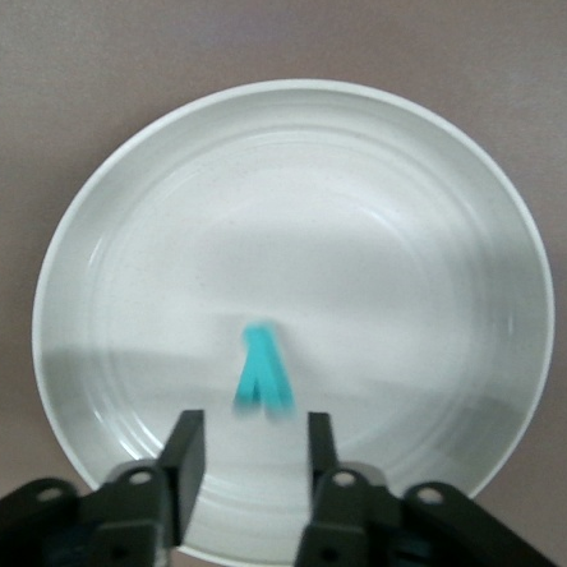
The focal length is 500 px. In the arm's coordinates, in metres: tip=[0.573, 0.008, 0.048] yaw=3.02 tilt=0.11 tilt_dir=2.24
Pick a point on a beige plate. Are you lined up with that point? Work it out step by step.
Beige plate: pixel (134, 275)
Spot straight below the gripper: (255, 385)
Error right in the picture ≈ -0.045 m
Error up in the picture ≈ 0.048 m
Picture right, in the arm's axes = (cos(yaw), sin(yaw)) = (cos(3.02), sin(3.02)) = (-0.993, 0.121)
Picture up, in the arm's axes = (-sin(yaw), cos(yaw)) = (-0.121, -0.993)
Move = error right × picture right + error up × picture up = -0.045 × (-0.993, 0.121) + 0.048 × (-0.121, -0.993) = (0.039, -0.053) m
New position = tip + move = (0.573, 0.008) + (0.039, -0.053) = (0.612, -0.045) m
Length of the move = √(0.039² + (-0.053)²) = 0.066 m
Lined up (within 0.02 m)? 0.066 ≥ 0.02, so no
